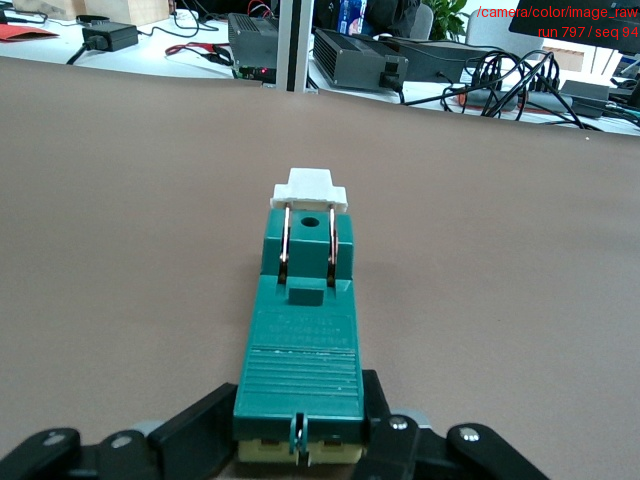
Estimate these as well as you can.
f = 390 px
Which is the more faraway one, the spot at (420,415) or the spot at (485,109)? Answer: spot at (485,109)
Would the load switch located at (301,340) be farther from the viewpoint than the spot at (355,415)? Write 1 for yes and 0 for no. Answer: 1
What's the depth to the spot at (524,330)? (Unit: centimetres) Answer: 21.1
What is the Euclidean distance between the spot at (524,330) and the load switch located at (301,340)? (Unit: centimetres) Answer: 13.7
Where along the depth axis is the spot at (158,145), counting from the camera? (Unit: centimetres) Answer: 34.4
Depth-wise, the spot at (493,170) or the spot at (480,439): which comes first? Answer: spot at (480,439)
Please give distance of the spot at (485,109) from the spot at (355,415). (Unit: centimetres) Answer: 61.9
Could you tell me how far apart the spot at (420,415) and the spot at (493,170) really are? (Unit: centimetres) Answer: 31.5
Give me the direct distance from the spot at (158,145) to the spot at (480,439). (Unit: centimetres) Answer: 33.7
